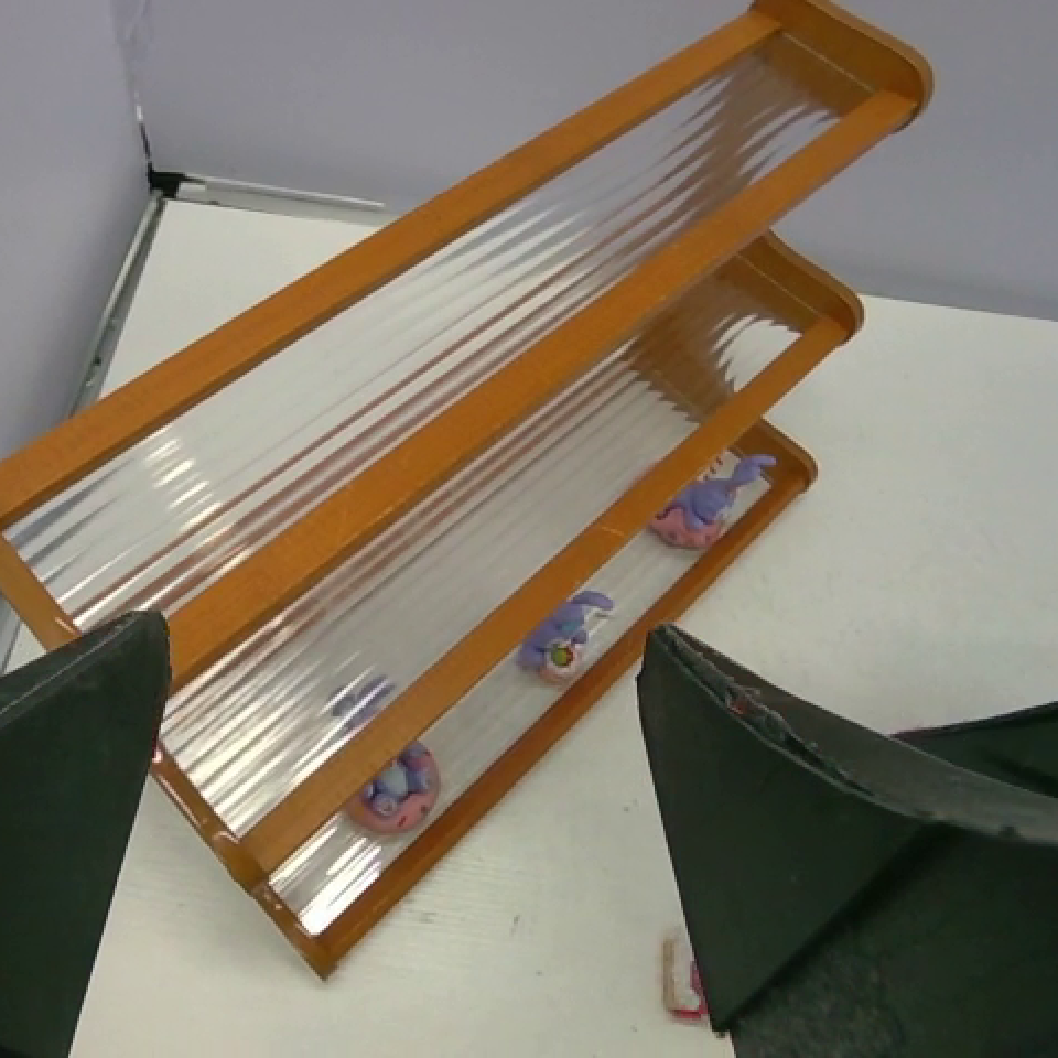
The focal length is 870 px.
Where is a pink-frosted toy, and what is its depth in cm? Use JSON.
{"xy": [691, 523], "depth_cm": 61.3}
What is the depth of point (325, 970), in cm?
47.2
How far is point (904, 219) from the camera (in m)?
0.741
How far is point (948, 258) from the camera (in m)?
0.772
